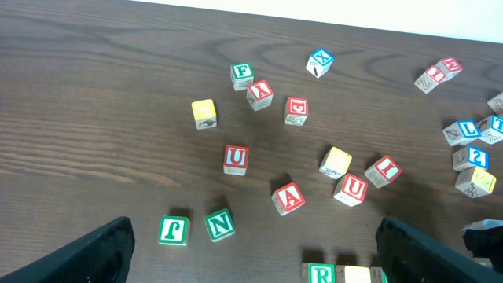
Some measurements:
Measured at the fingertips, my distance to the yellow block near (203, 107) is 28.7 centimeters.
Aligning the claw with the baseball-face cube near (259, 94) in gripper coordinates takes 0.9 centimeters to the right and 3.2 centimeters down.
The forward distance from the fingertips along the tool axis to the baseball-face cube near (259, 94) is 30.2 centimeters.
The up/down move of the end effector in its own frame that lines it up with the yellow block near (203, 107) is 4.3 centimeters down.
